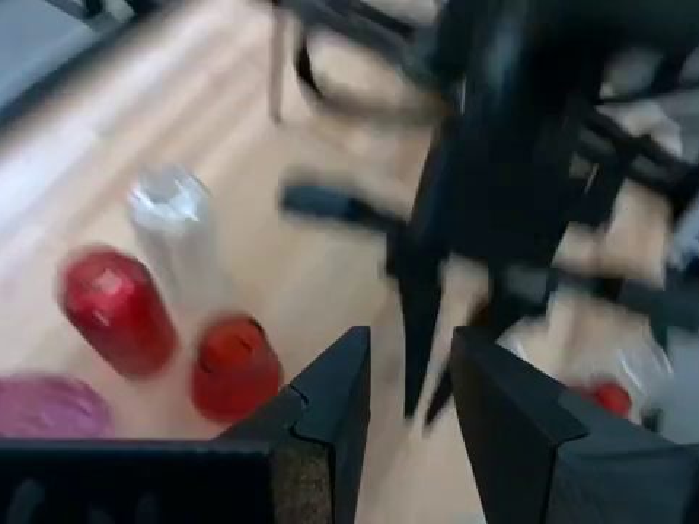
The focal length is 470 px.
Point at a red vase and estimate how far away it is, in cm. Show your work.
Position in the image: (111, 297)
Edges: (86, 338), (152, 282)
Apparent size = √((152 − 86)² + (338 − 282)²) = 87 px
Real size ≈ 4.8 cm
Depth = focal length × real size ÷ apparent size = 470 × 4.8 ÷ 87 = 25.9 cm
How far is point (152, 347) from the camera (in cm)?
32.2
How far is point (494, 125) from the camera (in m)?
0.163
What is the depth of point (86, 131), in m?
0.510
